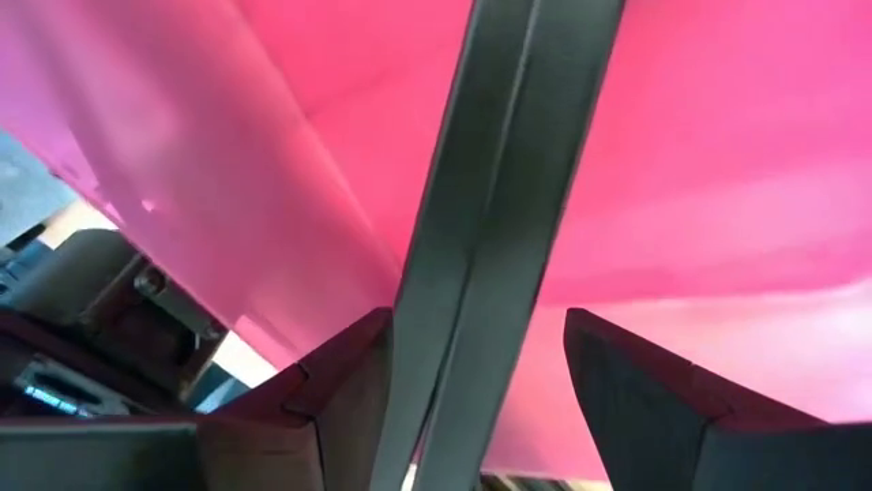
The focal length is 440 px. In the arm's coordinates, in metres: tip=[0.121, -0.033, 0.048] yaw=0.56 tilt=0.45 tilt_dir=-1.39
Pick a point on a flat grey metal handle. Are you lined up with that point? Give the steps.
Flat grey metal handle: at (518, 162)
Spot straight below the gripper: (480, 326)
Error right in the image ≈ 0.005 m
Error up in the image ≈ 0.037 m
Image right, in the arm's axes = (cos(yaw), sin(yaw)) = (cos(0.56), sin(0.56)) = (0.847, 0.531)
Image up, in the arm's axes = (-sin(yaw), cos(yaw)) = (-0.531, 0.847)
Move = error right × image right + error up × image up = 0.005 × (0.847, 0.531) + 0.037 × (-0.531, 0.847) = (-0.015, 0.034) m
Goal = tip + move = (0.121, -0.033) + (-0.015, 0.034) = (0.106, 0.001) m
Length of the move = √((-0.015)² + 0.034²) = 0.037 m
Lined up (within 0.02 m)? 0.037 ≥ 0.02, so no
